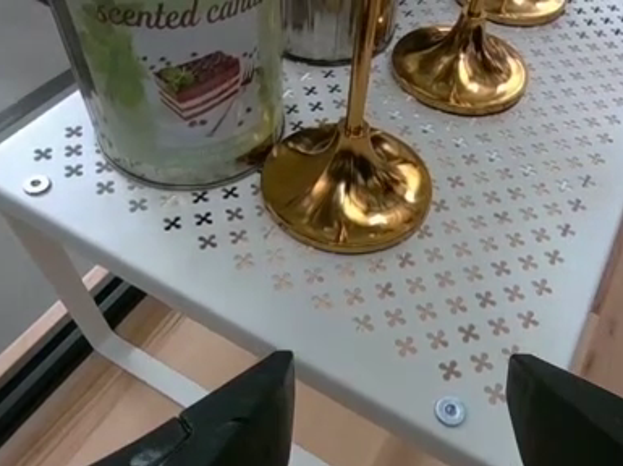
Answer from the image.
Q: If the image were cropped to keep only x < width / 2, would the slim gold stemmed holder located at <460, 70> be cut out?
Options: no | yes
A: yes
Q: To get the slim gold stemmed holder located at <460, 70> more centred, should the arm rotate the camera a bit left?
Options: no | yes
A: no
